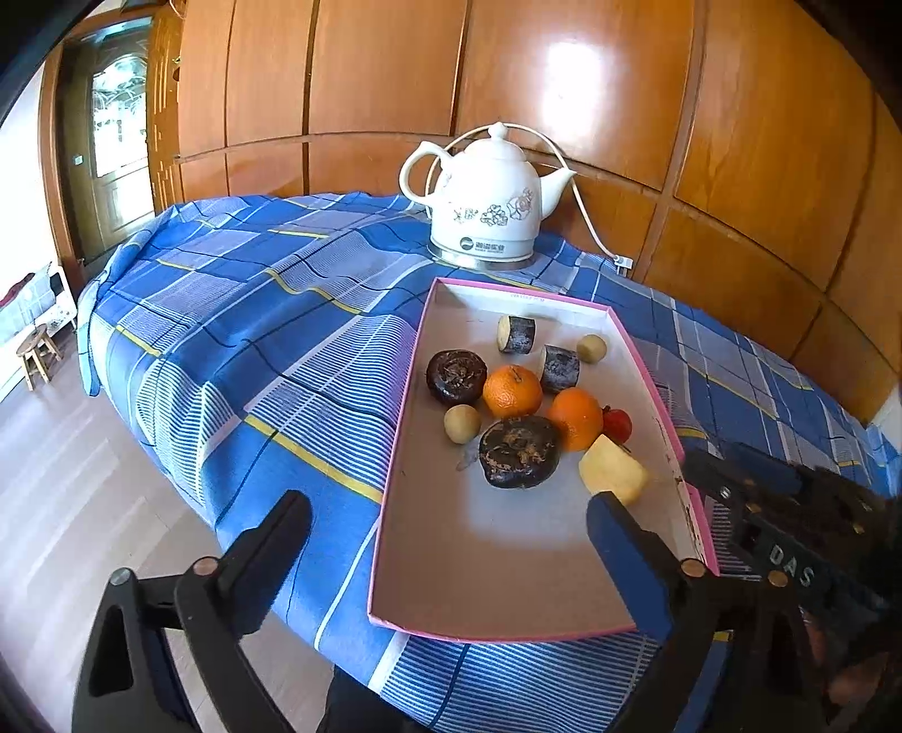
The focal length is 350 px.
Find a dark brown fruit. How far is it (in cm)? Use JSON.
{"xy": [521, 449], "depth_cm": 18.8}
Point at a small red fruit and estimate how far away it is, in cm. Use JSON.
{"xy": [618, 426], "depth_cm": 22.0}
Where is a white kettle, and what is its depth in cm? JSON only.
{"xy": [490, 199], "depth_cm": 37.1}
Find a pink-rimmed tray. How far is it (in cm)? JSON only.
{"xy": [471, 561], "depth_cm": 16.5}
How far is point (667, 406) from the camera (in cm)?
25.2
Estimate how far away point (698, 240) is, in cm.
42.9
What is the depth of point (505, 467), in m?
0.18
